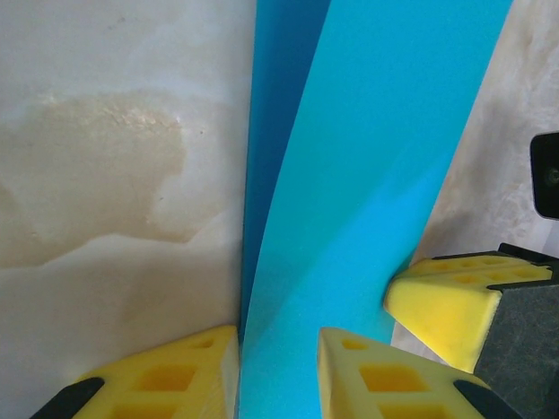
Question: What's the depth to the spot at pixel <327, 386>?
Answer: 8.1 cm.

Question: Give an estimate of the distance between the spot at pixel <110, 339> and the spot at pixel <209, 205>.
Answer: 3.3 cm.

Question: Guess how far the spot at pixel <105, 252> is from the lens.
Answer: 6.2 cm.

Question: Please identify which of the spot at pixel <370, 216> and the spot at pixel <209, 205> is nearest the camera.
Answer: The spot at pixel <209, 205>.

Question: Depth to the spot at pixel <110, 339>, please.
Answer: 6.8 cm.

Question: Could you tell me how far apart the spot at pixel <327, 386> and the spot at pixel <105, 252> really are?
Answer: 5.7 cm.

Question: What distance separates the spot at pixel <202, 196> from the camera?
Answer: 7.3 cm.

